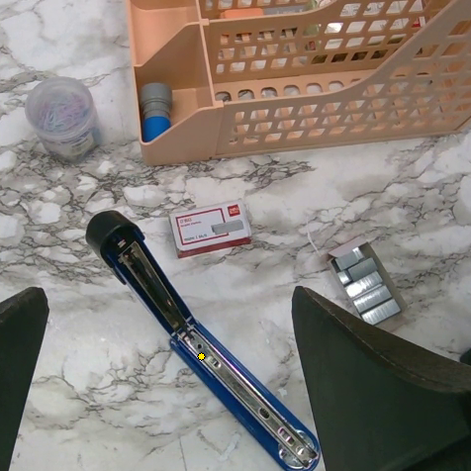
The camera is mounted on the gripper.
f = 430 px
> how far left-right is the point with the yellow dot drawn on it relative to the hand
Right by 1.8 cm.
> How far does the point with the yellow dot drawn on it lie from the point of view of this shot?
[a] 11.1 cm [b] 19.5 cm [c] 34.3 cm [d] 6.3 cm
c
